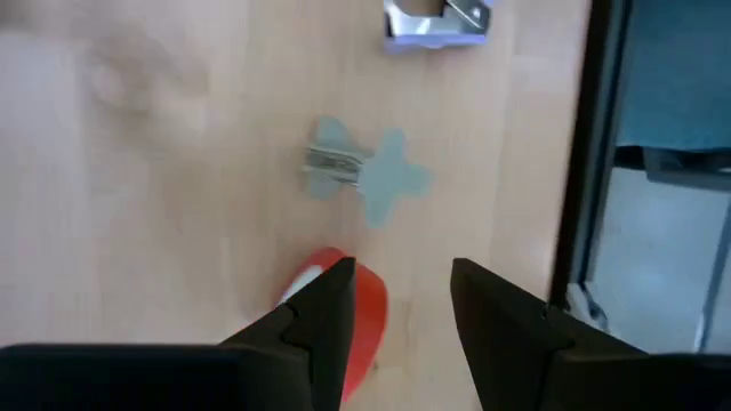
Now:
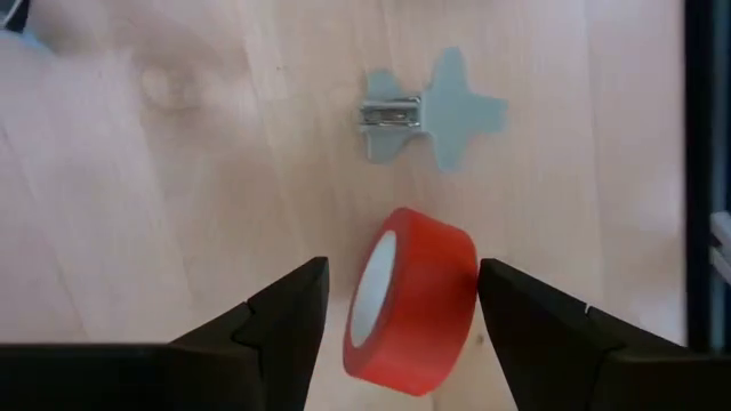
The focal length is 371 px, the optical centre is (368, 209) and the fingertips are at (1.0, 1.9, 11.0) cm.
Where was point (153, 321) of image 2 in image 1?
[50, 318]
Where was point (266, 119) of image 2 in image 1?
[213, 139]
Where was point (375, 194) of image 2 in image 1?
[305, 227]
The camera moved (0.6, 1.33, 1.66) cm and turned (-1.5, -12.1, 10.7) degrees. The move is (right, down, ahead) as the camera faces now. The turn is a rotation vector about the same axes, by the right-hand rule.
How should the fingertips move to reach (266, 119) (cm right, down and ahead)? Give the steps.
Same point in image 1: (213, 139)
Lens distortion: small
With the camera's turn undone = (213, 139) rotated by (1.5, 12.1, -10.7) degrees = (288, 155)
Parallax in y = 155 - 119 = 36 px
Pixels from centre = 155 - 209 = -54 px
Depth = (focal length × move down - pixels from centre × move ahead) / parallax = (371 × 1.33 - (-54) × 1.66) / 36 = (493.43 - (-89.64)) / 36 = 583.07 / 36 = 16.2 cm
Right of the camera = (x - centre x) × depth / focal length = (266 - 368) × 16.2 / 371 = -4.5 cm
Down from the camera = (y - centre y) × depth / focal length = (119 - 209) × 16.2 / 371 = -3.9 cm
Offset = (right, down, depth) - fingertips = (-4.5, -3.9, 16.2) - (1.0, 1.9, 11.0) = (-5.5, -5.8, 5.2) cm
Would the fingertips close on that exact spot? no
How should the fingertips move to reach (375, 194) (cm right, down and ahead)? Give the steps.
Same point in image 1: (305, 227)
Lens distortion: small
With the camera's turn undone = (305, 227) rotated by (1.5, 12.1, -10.7) degrees = (387, 221)
Parallax in y = 221 - 194 = 27 px
Pixels from centre = 221 - 209 = 12 px
Depth = (focal length × move down - pixels from centre × move ahead) / parallax = (371 × 1.33 - 12 × 1.66) / 27 = (493.43 - 19.92) / 27 = 473.51 / 27 = 17.5 cm
Right of the camera = (x - centre x) × depth / focal length = (375 - 368) × 17.5 / 371 = 0.3 cm
Down from the camera = (y - centre y) × depth / focal length = (194 - 209) × 17.5 / 371 = -0.7 cm
Offset = (right, down, depth) - fingertips = (0.3, -0.7, 17.5) - (1.0, 1.9, 11.0) = (-0.7, -2.6, 6.5) cm
Would the fingertips close on that exact spot? no
